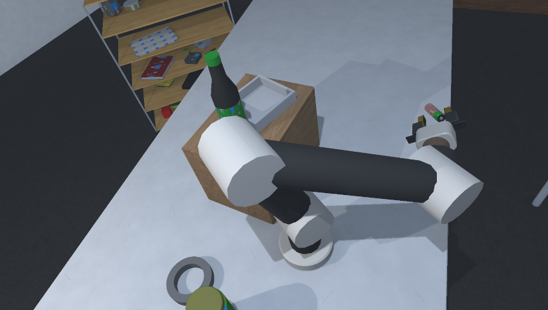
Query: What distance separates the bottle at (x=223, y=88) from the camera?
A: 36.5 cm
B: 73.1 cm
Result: B
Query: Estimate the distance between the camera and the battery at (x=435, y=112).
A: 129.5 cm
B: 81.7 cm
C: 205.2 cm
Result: B
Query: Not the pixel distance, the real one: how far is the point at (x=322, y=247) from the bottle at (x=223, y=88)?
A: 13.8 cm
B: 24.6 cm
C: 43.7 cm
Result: C
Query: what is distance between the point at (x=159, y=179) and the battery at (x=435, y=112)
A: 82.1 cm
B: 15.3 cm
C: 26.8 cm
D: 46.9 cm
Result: A
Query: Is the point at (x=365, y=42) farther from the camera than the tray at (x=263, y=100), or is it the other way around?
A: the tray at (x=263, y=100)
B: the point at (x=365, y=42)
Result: B
